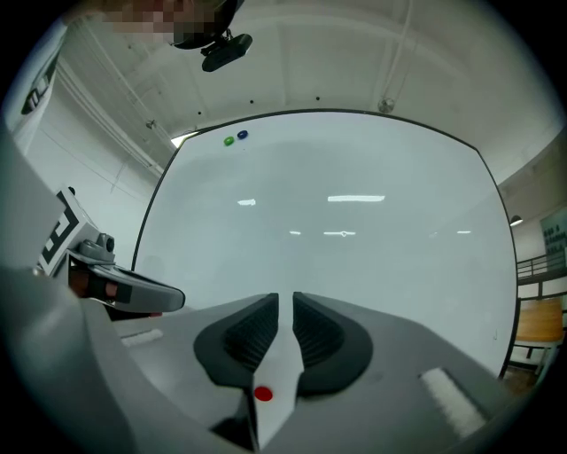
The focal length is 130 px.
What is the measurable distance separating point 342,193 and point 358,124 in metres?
0.214

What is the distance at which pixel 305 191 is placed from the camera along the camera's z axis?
21.6 cm

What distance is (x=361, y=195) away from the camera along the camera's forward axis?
19.8 centimetres

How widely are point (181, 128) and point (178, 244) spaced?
9.877 feet

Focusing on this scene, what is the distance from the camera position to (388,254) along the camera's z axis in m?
0.163

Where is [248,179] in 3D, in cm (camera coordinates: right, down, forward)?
(-6.8, -8.9, 24.4)

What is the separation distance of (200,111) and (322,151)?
267.2 centimetres

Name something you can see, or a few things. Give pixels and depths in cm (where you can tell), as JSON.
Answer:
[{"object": "green magnet", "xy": [229, 141], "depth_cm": 29.0}, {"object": "pale ceiling", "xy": [337, 63]}]

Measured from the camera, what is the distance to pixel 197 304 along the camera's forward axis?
184 mm

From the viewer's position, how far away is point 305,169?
9.04 inches

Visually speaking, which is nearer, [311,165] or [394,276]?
[394,276]

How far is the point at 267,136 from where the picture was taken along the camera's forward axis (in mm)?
279

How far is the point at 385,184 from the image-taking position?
19.6cm

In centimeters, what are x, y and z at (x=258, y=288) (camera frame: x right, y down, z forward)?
(-3.7, 9.0, 18.0)

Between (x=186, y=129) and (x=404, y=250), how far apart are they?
10.531 feet

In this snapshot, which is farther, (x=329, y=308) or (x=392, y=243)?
(x=392, y=243)

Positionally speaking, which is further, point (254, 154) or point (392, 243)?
point (254, 154)

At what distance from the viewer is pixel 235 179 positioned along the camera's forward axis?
250mm
